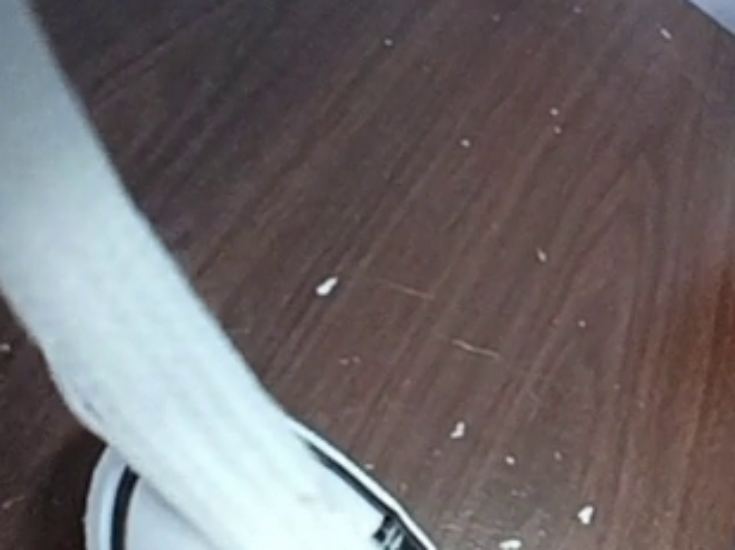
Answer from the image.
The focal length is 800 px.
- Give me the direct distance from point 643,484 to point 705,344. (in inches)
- About 3.2in, straight-line.
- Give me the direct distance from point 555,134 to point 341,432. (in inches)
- About 7.3in, straight-line.
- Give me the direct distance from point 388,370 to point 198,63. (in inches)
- About 5.5in, straight-line.
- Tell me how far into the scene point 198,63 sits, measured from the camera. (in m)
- It's 0.299m away.
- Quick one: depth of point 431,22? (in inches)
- That's 14.4in.
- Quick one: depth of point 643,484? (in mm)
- Maybe 272mm.
